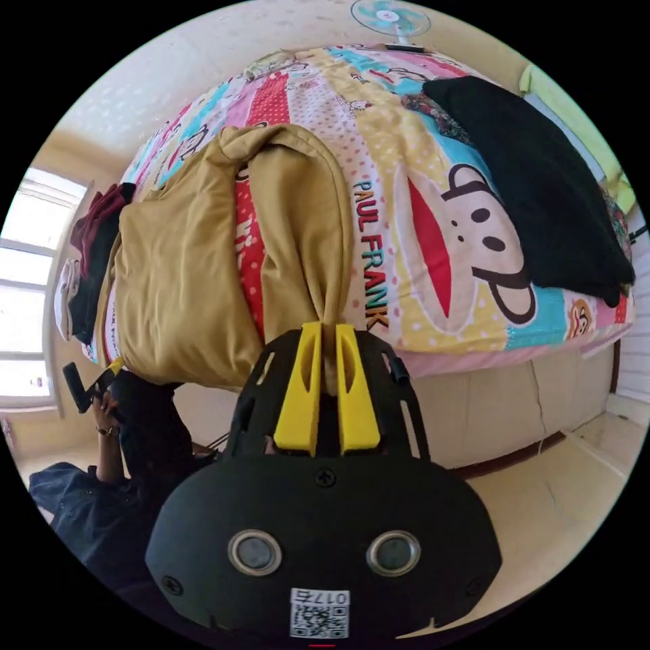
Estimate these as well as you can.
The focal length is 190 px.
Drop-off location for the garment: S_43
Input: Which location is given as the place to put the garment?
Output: The garment should go to S_43.
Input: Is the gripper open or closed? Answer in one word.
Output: Closed
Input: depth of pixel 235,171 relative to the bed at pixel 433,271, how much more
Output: 5.7 centimetres more distance.
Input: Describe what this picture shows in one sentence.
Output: A black gripper with yellow fingers is at a tan garment lying on a bed with a colorful cartoon monkey cover, with other clothes around it and a fan in the background.
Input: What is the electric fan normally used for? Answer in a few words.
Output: Moving air to cool people
